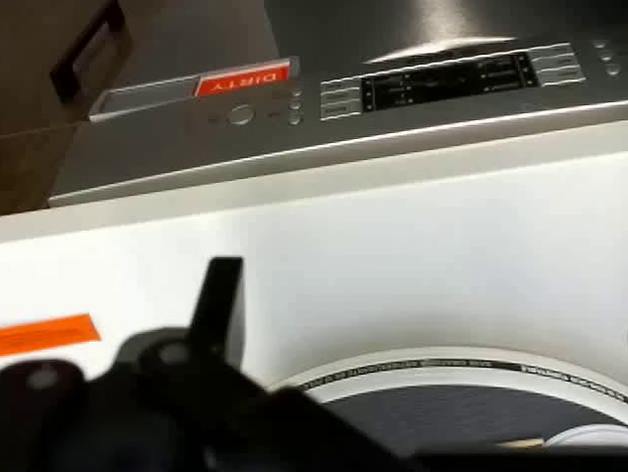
### How far into the scene is the surface at (x=483, y=358), counting from the camera?
Roughly 52.8 cm.

### Distance from camera: which is greater, the panel at pixel (x=448, y=83) or the surface at (x=125, y=377)?
The panel at pixel (x=448, y=83).

### Find the depth of the surface at (x=451, y=432).
Roughly 55.6 cm.

